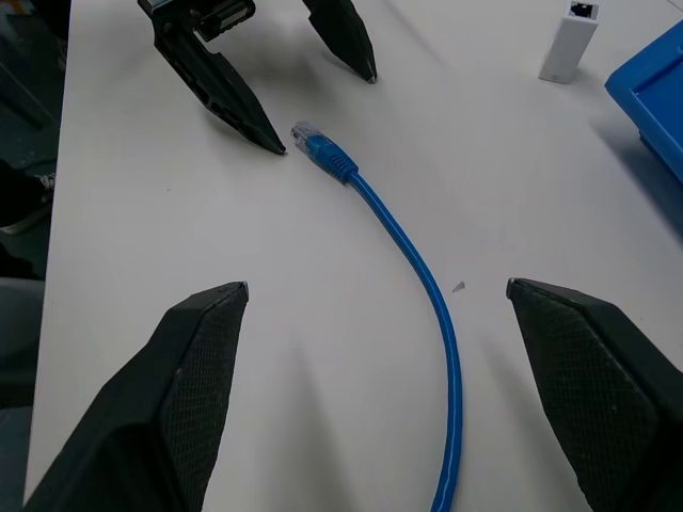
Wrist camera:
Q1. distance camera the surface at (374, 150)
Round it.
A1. around 21 centimeters

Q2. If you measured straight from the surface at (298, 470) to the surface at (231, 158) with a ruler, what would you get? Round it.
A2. around 14 centimeters

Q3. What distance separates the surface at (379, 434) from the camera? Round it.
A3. around 14 centimeters

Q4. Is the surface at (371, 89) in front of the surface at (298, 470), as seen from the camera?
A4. no

